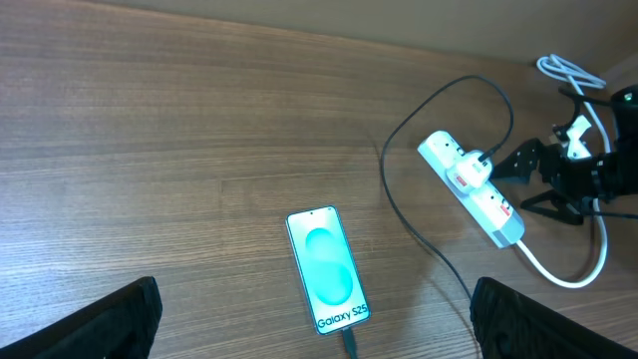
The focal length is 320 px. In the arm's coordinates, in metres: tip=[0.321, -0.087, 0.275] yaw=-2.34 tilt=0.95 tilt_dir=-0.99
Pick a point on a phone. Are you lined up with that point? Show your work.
Phone: at (335, 295)
Where the gripper would land if lowered vertically: (238, 327)
Error right in the image ≈ 0.109 m
Error up in the image ≈ 0.037 m
Image right, in the arm's axes = (cos(yaw), sin(yaw)) = (cos(-2.34), sin(-2.34)) = (-0.696, -0.718)
Image up, in the arm's axes = (-sin(yaw), cos(yaw)) = (0.718, -0.696)
Move = error right × image right + error up × image up = 0.109 × (-0.696, -0.718) + 0.037 × (0.718, -0.696) = (-0.049, -0.104) m
New position = tip + move = (0.321, -0.087) + (-0.049, -0.104) = (0.272, -0.191) m
Length of the move = √((-0.049)² + (-0.104)²) = 0.115 m
Lined up (within 0.02 m)? 0.115 ≥ 0.02, so no
